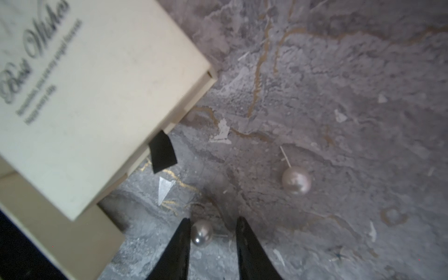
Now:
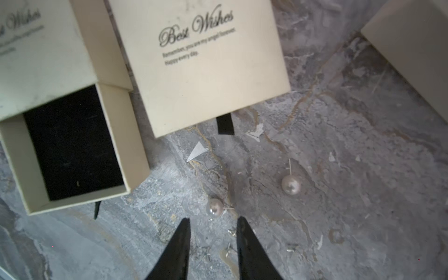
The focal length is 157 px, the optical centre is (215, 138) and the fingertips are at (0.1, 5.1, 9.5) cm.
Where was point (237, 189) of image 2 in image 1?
[231, 211]
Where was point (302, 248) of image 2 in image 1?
[349, 247]
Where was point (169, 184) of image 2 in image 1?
[153, 238]
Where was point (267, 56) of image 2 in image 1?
[146, 33]
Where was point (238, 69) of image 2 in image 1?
[118, 77]
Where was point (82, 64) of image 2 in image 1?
out of view
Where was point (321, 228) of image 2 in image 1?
[365, 213]
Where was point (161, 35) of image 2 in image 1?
[0, 88]
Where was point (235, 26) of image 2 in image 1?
[78, 16]
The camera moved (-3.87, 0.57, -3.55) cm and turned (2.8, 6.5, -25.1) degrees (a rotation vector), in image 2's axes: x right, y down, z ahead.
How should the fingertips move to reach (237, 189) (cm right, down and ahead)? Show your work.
In image 1: (231, 211)
Lens distortion: small
Corrected for the turn = (231, 211) rotated by (-2.8, -6.5, 25.1) degrees = (179, 217)
Shift in x = 179 - 237 = -58 px
Pixels from centre = 179 - 215 = -36 px
Depth = (focal length * move right - pixels from centre * move ahead) / shift = (157 * (-3.87) - (-36) * (-3.55)) / (-58) = (-607.59 - 127.8) / (-58) = -735.39 / (-58) = 12.7 cm
Right of the camera ~ 1.8 cm
Down from the camera ~ 3.8 cm
From the fingertips = (right, down, depth) - fingertips = (1.8, 3.8, 12.7) - (0.1, 5.1, 9.5) = (1.7, -1.3, 3.2) cm
Between the fingers? no
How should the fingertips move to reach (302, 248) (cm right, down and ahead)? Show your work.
In image 1: (349, 247)
Lens distortion: small
Corrected for the turn = (349, 247) rotated by (-2.8, -6.5, 25.1) degrees = (269, 293)
Shift in y = 293 - 248 = 45 px
Pixels from centre = 293 - 138 = 155 px
Depth = (focal length * move down - pixels from centre * move ahead) / shift = (157 * 0.57 - 155 * (-3.55)) / 45 = (89.49 - (-550.25)) / 45 = 639.74 / 45 = 14.2 cm
Right of the camera ~ 7.9 cm
Down from the camera ~ 9.3 cm
From the fingertips = (right, down, depth) - fingertips = (7.9, 9.3, 14.2) - (0.1, 5.1, 9.5) = (7.8, 4.2, 4.7) cm
Between the fingers? no
